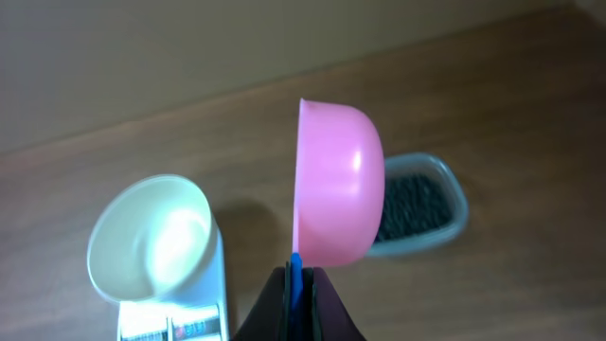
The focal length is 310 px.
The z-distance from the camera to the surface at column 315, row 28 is 56 cm.
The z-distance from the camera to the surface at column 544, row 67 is 53 cm.
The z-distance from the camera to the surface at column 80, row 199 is 57 cm.
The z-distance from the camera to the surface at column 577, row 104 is 49 cm.
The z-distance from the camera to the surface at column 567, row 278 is 37 cm.
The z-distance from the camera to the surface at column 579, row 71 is 52 cm.
